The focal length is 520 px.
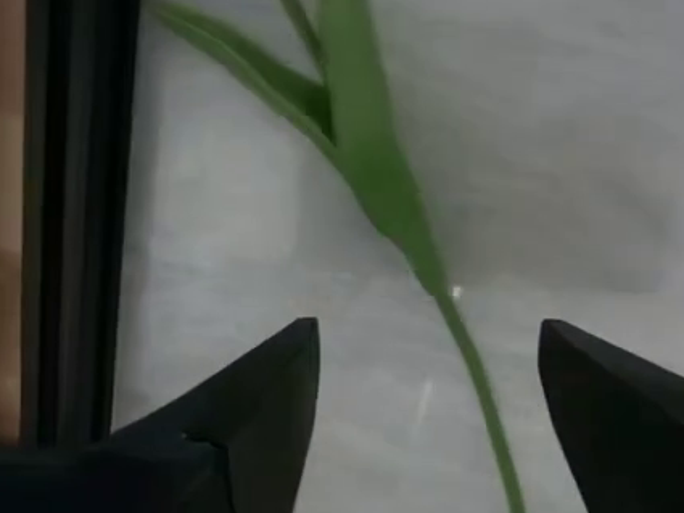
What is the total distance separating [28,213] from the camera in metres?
0.165

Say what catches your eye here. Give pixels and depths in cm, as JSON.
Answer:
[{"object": "green stem", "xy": [382, 171], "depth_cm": 15.1}]

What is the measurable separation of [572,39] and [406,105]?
0.154 feet

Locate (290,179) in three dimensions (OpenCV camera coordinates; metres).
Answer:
(-0.015, -0.023, 0.158)

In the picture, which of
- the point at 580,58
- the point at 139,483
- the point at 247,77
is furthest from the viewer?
the point at 247,77

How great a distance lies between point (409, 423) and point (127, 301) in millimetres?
102

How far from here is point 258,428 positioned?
0.229 ft

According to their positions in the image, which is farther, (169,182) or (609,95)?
(169,182)

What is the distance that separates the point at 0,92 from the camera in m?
0.157

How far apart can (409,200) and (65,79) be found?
10.3 centimetres

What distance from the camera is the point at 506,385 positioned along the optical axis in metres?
0.159

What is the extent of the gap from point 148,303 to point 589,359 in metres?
0.142

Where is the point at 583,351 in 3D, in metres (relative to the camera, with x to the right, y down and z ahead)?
(0.041, 0.016, 0.085)

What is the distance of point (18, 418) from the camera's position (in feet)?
0.601

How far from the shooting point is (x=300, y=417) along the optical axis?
0.090 m

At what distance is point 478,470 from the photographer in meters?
0.168

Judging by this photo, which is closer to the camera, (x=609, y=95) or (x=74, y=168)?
(x=609, y=95)

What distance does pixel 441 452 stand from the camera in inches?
6.66
